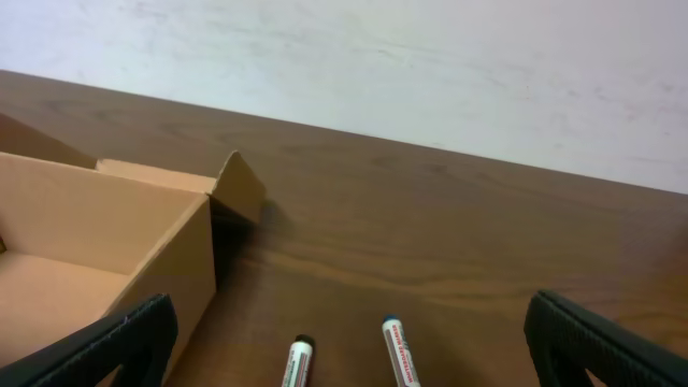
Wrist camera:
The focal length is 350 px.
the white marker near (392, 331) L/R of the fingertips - right
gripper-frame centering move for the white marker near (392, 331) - right: 39 mm, then down: 135 mm
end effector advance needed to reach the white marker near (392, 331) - 125 mm
